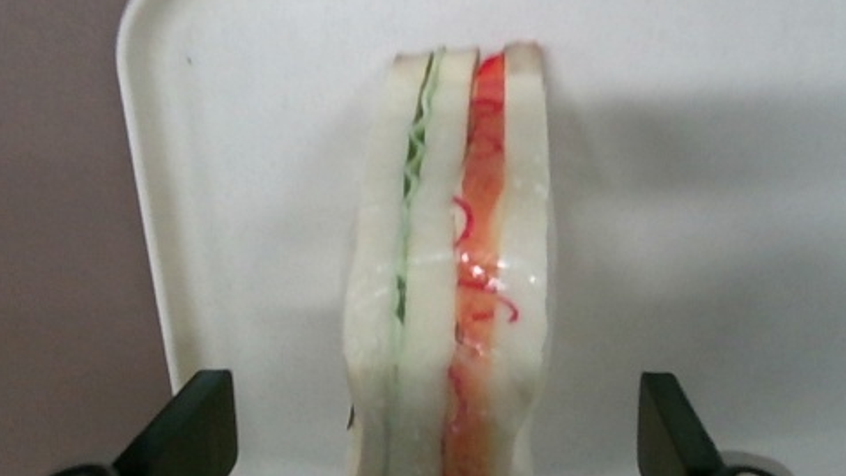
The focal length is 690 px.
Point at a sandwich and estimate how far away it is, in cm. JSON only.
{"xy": [446, 314], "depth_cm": 15.2}
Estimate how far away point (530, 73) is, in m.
0.203
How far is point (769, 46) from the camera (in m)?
0.211
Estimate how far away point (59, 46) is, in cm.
22.7
